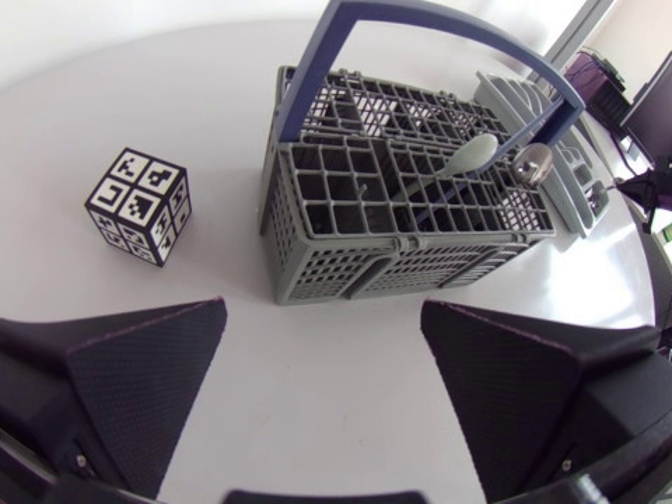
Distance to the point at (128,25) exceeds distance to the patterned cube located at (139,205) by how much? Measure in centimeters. Depth difference is 12.9 cm.
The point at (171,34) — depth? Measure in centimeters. It's about 36.7 cm away.
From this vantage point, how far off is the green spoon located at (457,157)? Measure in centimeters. That's 16.7 cm.
